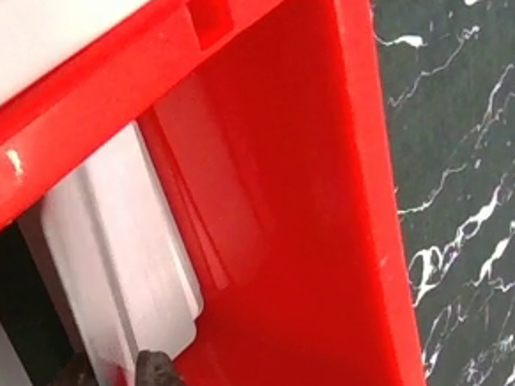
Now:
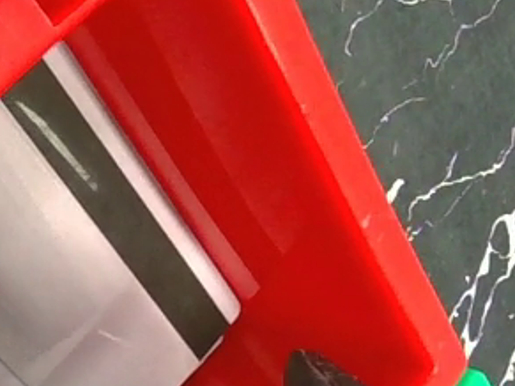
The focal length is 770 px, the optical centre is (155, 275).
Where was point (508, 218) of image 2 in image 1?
[426, 253]
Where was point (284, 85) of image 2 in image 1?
[350, 129]
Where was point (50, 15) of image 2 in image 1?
[200, 38]
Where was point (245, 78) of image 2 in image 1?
[313, 115]
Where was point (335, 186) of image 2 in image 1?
[366, 225]
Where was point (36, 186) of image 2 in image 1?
hidden
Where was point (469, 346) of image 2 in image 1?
hidden
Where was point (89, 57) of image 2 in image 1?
hidden
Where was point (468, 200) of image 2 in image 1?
hidden
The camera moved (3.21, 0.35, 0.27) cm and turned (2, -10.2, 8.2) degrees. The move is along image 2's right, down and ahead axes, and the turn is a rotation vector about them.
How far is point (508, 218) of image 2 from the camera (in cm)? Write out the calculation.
In image 1: (426, 253)
Lens distortion: small
Without the rotation = (426, 253) rotated by (-2, 10.2, -8.2) degrees = (587, 227)
Parallax in x = 587 - 508 = 79 px
Pixels from centre = 587 - 155 = 432 px
Depth = (focal length × move right - pixels from centre × move ahead) / parallax = (770 × 3.21 - 432 × 0.27) / 79 = (2471.7 - 116.64) / 79 = 2355.06 / 79 = 29.8 cm
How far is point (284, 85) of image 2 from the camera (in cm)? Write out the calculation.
In image 1: (350, 129)
Lens distortion: small
Without the rotation = (350, 129) rotated by (-2, 10.2, -8.2) degrees = (479, 111)
Parallax in x = 479 - 284 = 195 px
Pixels from centre = 479 - 155 = 324 px
Depth = (focal length × move right - pixels from centre × move ahead) / parallax = (770 × 3.21 - 324 × 0.27) / 195 = (2471.7 - 87.48) / 195 = 2384.22 / 195 = 12.2 cm
